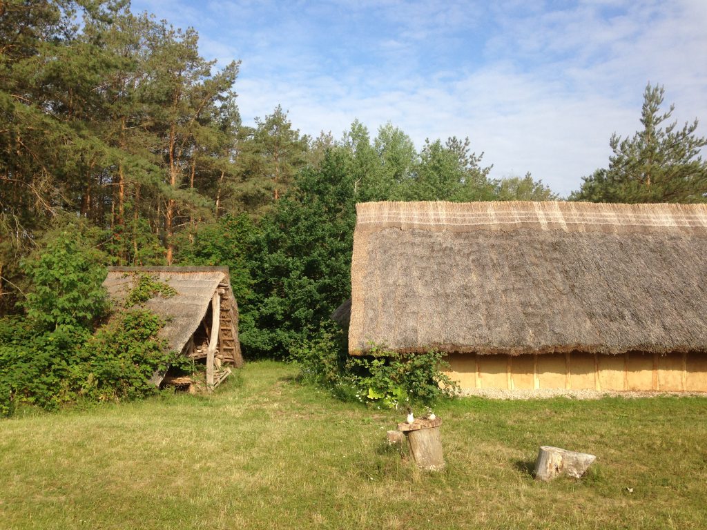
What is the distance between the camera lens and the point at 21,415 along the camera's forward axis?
10.8m

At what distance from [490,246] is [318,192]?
9.08 meters

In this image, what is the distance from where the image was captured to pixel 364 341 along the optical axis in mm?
11758

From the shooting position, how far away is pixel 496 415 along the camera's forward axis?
10703 mm

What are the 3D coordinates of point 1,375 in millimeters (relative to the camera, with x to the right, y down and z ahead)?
(-7215, 2273, 10938)

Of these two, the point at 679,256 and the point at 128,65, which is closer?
the point at 679,256

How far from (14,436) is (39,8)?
48.7 feet

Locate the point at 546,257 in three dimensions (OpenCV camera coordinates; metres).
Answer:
(5.03, -0.21, 13.91)

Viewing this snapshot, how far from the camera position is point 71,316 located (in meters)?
12.0

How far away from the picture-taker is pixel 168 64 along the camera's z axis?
2569 cm

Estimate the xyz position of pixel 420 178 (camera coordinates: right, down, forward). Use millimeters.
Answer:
(5108, -6575, 40469)

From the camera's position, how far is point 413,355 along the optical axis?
11617 mm

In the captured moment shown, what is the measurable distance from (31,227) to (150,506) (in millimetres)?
15411

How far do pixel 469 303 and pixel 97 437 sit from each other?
812cm

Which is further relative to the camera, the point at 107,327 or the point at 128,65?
the point at 128,65

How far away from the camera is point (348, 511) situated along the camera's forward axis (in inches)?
245

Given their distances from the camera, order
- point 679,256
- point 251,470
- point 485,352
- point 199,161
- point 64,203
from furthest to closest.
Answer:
point 199,161, point 64,203, point 679,256, point 485,352, point 251,470

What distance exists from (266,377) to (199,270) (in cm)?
386

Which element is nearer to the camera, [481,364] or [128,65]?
[481,364]

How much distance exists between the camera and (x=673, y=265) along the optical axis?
13781mm

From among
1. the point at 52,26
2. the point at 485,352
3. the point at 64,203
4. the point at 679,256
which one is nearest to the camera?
the point at 485,352

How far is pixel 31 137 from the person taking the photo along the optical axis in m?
16.5

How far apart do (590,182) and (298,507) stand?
31456 mm
